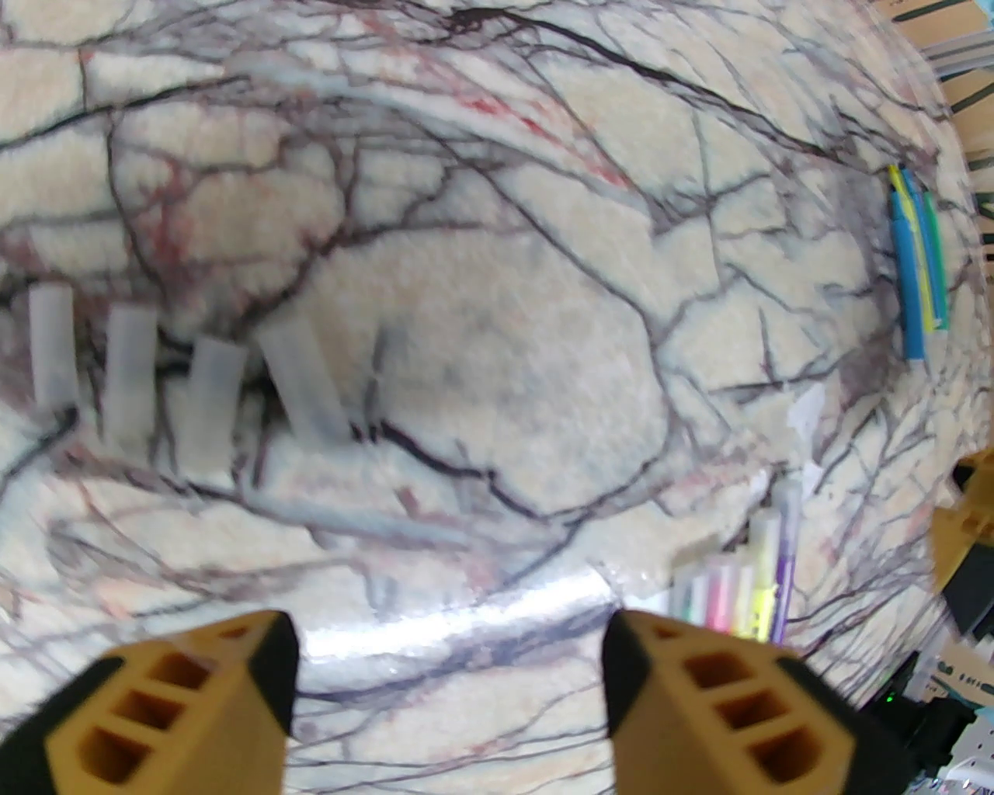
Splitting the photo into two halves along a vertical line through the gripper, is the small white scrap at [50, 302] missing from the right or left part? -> right
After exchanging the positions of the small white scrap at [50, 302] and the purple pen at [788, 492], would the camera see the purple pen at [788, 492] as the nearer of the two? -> yes
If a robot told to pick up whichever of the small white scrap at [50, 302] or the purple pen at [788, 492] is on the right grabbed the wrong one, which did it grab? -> the small white scrap
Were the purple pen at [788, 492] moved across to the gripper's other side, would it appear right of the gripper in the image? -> no
